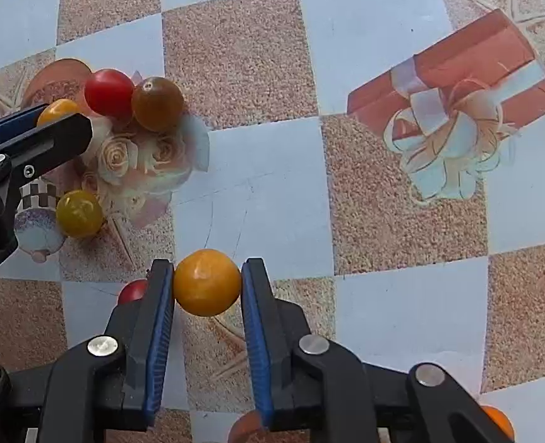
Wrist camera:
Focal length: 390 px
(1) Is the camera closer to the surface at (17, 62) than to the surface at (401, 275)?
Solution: no
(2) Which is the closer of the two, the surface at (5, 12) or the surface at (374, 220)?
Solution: surface at (374, 220)
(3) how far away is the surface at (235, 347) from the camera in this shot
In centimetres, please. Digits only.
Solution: 16.2
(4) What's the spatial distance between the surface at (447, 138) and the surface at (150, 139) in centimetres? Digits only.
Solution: 12.9
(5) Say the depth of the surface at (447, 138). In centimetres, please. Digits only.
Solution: 14.6
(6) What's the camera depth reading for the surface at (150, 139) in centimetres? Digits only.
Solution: 16.5
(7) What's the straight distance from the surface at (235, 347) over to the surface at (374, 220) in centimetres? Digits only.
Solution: 7.9
